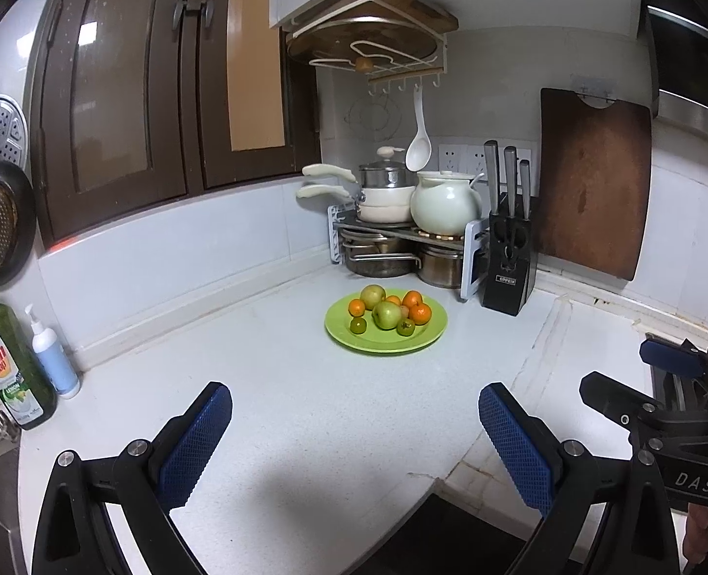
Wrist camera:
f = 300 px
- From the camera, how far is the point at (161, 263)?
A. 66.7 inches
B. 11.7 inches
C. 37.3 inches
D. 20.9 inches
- D
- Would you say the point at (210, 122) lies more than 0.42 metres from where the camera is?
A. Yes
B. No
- A
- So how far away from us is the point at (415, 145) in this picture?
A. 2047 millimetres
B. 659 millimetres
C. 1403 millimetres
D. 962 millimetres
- B
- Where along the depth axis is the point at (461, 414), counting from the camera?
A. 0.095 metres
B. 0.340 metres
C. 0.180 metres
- B
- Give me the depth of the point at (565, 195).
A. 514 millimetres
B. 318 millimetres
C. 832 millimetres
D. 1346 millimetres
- A
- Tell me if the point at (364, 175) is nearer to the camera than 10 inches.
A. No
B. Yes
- A
